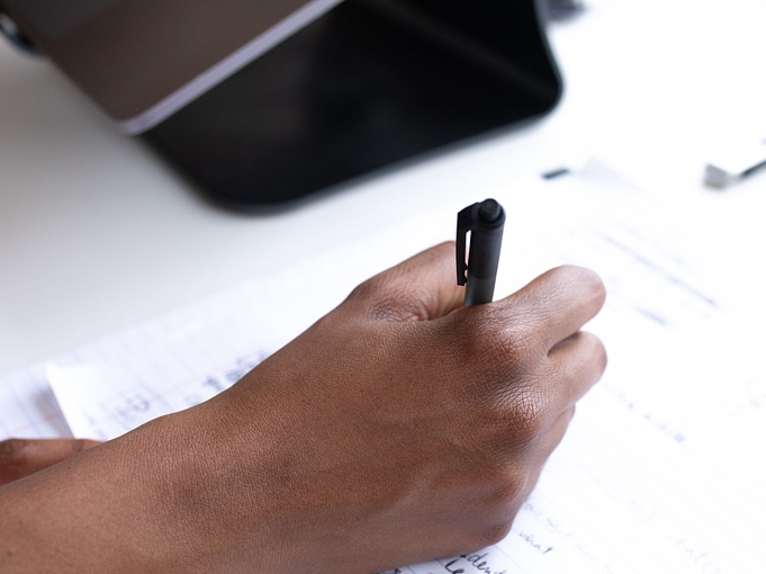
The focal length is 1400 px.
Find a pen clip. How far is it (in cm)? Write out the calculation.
Location: (461, 241)
Endpoints: (458, 283), (468, 205)
Span in pixels = sqrt((468 - 458)^2 + (283 - 205)^2) = 79 px
Real span: about 2.3 cm
Distance = focal length * real span / span in pixels = 1400 * 2.3 / 79 = 40.8 cm
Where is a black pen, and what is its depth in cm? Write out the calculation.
Location: (479, 249)
Endpoints: (475, 304), (483, 200)
Span in pixels = sqrt((483 - 475)^2 + (304 - 200)^2) = 104 px
Real span: about 3.1 cm
Distance = focal length * real span / span in pixels = 1400 * 3.1 / 104 = 41.7 cm
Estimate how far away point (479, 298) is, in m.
0.450
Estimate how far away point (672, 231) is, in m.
0.587
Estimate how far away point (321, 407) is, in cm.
44.6
